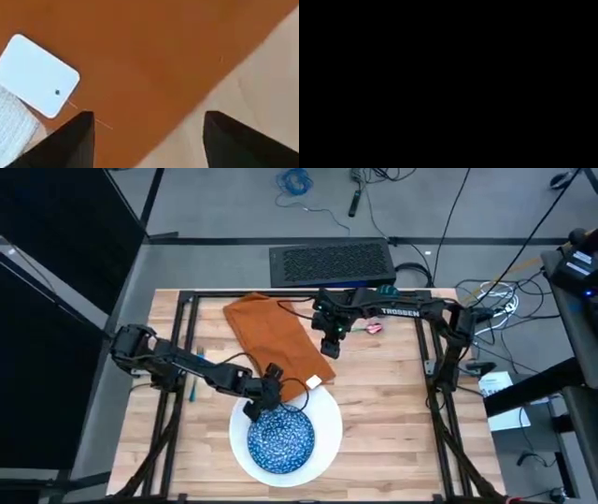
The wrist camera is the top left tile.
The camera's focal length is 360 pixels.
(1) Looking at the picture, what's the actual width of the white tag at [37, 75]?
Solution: Roughly 3.6 centimeters.
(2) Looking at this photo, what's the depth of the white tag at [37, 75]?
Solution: The camera is 22.7 centimeters from the white tag at [37, 75].
